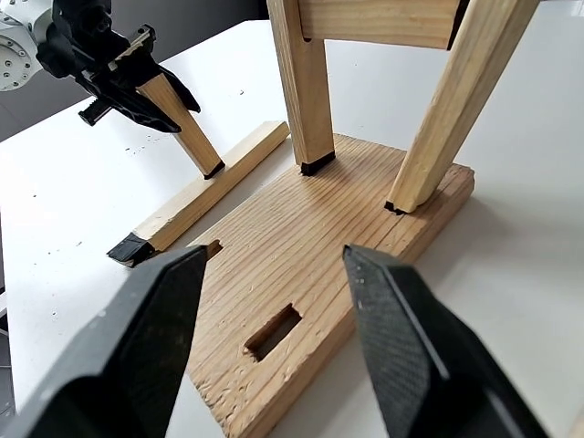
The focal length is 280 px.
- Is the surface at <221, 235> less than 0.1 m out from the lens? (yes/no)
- no
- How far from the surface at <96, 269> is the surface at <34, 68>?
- 0.202 m
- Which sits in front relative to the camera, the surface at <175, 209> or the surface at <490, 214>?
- the surface at <490, 214>
